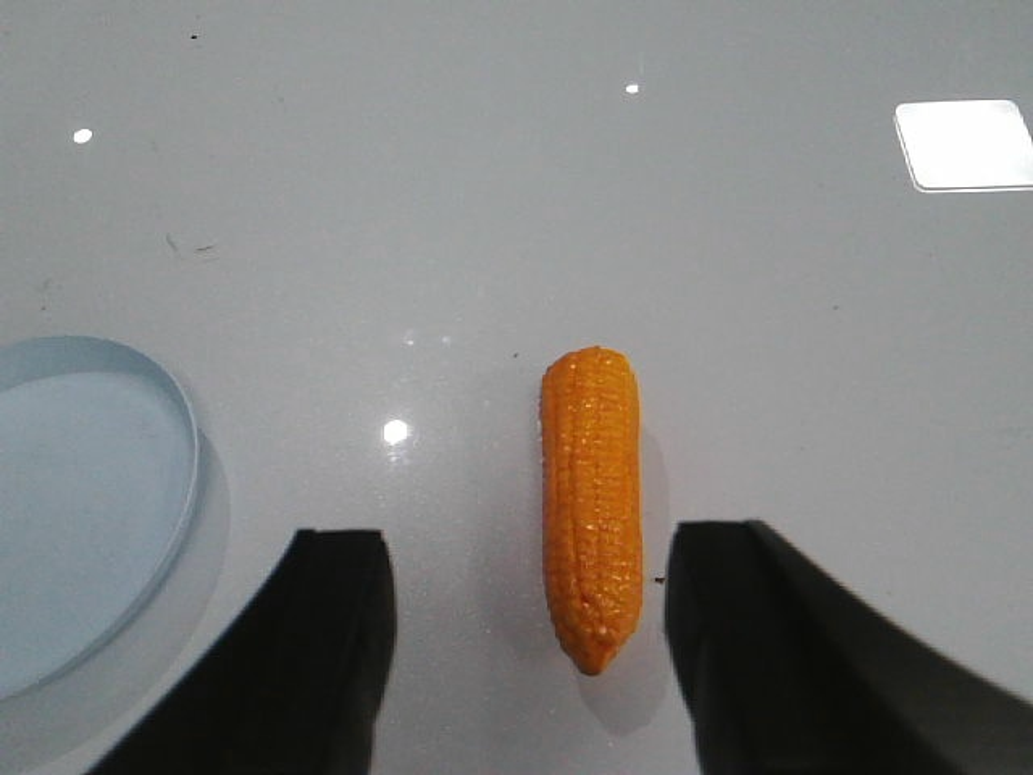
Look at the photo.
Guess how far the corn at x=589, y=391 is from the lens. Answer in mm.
The z-distance from the camera to the corn at x=589, y=391 is 332 millimetres.
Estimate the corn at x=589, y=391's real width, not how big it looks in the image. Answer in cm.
The estimated width of the corn at x=589, y=391 is 3.7 centimetres.
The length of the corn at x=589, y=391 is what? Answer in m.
In the real world, the longest dimension of the corn at x=589, y=391 is about 0.131 metres.
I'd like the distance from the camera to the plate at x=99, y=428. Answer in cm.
The z-distance from the camera to the plate at x=99, y=428 is 39.8 centimetres.
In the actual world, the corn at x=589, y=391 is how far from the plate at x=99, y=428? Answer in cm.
Straight-line distance, the corn at x=589, y=391 to the plate at x=99, y=428: 24.8 centimetres.
